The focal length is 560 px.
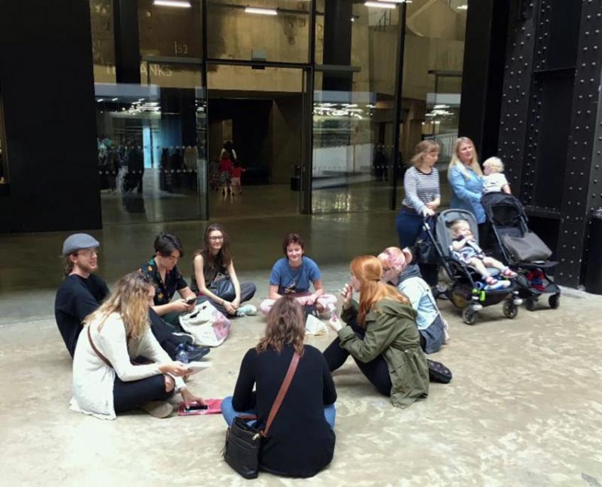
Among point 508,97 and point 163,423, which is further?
point 508,97

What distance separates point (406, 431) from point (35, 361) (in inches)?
117

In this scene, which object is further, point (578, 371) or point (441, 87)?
point (441, 87)

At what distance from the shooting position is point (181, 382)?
3.62 metres

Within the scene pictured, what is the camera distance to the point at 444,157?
16.5 meters

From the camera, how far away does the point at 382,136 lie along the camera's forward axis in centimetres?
1488

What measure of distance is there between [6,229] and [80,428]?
782 centimetres

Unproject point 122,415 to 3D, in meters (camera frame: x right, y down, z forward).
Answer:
(-1.15, 1.11, 3.63)

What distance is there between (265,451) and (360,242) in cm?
704

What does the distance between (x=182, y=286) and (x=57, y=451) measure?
200 centimetres

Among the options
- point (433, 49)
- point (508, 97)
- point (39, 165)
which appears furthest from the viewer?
point (433, 49)

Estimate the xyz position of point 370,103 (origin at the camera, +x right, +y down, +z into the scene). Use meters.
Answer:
(1.80, -3.64, 14.61)

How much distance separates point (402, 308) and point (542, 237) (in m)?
4.35

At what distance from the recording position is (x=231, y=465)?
119 inches

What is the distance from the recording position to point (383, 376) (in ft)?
12.7

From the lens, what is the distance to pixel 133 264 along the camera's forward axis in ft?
25.6

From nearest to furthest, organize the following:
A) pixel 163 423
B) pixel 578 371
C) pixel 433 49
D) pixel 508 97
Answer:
1. pixel 163 423
2. pixel 578 371
3. pixel 508 97
4. pixel 433 49

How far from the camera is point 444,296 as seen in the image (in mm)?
6211

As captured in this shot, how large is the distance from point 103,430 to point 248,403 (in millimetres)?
1023

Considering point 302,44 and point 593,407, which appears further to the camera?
point 302,44

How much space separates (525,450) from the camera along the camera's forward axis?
10.9 feet

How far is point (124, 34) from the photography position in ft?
37.5

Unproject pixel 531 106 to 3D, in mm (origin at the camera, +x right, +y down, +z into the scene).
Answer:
(2946, -1752, 7180)
